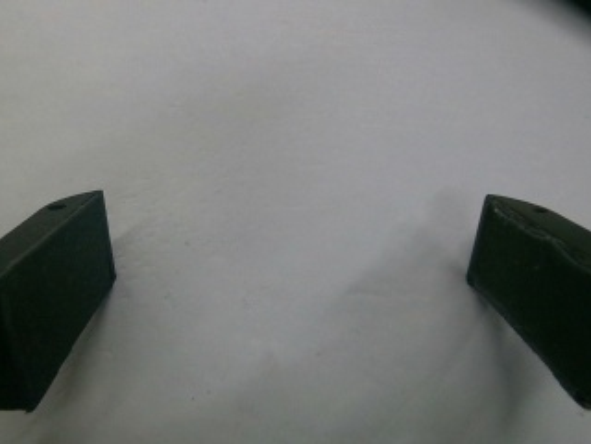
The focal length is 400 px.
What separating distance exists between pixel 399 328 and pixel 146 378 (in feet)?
0.193

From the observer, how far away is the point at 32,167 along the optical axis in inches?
4.14

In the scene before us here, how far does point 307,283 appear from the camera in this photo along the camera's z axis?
0.324 feet

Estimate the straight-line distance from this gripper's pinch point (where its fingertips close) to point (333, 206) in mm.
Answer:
13

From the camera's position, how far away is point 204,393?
8.6 centimetres

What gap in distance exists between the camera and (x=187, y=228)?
0.102 metres

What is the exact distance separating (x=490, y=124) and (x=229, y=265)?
9.0 centimetres

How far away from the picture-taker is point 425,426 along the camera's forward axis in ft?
0.287

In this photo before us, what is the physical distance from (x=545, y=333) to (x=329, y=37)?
0.107 metres

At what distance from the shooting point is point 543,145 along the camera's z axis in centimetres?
12.5

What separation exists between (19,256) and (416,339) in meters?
0.083

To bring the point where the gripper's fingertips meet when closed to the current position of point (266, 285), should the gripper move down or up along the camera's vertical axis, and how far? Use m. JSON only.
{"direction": "down", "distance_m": 0.020}

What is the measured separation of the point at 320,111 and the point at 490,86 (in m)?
0.057

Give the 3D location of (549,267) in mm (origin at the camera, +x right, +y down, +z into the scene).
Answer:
(43, 8, 72)

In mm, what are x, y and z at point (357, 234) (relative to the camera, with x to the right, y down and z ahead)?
(16, 3, 106)

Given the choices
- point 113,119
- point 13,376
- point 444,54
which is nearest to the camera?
point 13,376

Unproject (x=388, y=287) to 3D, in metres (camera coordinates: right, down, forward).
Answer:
(0.023, 0.016, 0.100)

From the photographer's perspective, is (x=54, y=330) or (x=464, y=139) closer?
(x=54, y=330)

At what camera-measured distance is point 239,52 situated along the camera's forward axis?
12.9 cm

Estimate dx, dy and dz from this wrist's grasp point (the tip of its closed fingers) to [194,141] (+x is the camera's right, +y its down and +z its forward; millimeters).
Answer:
(-26, -18, 5)

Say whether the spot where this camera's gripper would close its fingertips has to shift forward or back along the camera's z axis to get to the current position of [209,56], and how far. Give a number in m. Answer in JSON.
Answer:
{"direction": "forward", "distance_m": 0.020}

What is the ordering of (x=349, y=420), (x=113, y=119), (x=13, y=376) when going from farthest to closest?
1. (x=113, y=119)
2. (x=349, y=420)
3. (x=13, y=376)

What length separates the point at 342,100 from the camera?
12.4 centimetres

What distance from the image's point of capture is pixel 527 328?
3.05 inches

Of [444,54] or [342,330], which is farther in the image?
[444,54]

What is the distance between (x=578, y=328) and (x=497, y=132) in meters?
0.075

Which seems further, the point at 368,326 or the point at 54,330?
the point at 368,326
